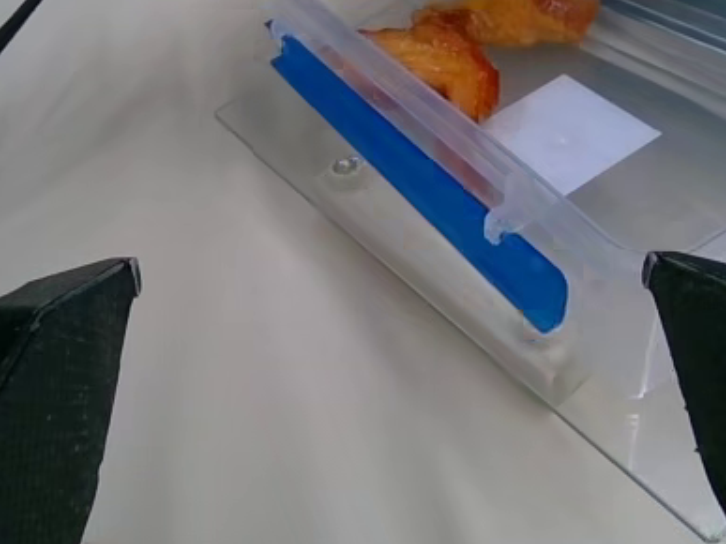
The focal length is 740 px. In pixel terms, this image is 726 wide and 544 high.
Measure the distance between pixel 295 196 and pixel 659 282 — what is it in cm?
22.3

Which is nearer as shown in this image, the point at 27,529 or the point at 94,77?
the point at 27,529

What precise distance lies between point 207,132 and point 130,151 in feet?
0.129

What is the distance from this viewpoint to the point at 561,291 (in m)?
0.196

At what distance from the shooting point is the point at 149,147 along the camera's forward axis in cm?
35.5

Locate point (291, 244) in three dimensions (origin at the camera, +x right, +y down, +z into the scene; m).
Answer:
(-0.028, -0.011, 0.292)

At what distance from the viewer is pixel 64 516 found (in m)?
0.078

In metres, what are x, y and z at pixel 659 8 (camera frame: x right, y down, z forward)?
(0.123, -0.109, 0.298)

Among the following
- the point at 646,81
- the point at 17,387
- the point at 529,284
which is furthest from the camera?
the point at 646,81

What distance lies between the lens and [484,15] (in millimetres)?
294

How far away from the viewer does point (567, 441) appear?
21.7 cm

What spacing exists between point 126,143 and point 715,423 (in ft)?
1.074

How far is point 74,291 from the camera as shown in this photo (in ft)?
0.273

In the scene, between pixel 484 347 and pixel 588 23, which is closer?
pixel 484 347

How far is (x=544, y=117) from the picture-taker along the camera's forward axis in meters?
0.295

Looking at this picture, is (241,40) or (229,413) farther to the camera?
(241,40)

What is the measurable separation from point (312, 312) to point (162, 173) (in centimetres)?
11.9

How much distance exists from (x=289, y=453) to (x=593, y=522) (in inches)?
3.61

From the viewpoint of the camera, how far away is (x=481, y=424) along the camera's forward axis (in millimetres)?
227

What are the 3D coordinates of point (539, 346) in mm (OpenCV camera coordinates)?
(56, 23, 236)

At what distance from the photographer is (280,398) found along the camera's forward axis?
25.0 cm

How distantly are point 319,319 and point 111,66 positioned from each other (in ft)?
0.763

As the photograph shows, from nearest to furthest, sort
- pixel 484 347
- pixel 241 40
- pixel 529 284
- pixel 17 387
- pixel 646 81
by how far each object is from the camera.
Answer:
pixel 17 387, pixel 529 284, pixel 484 347, pixel 646 81, pixel 241 40
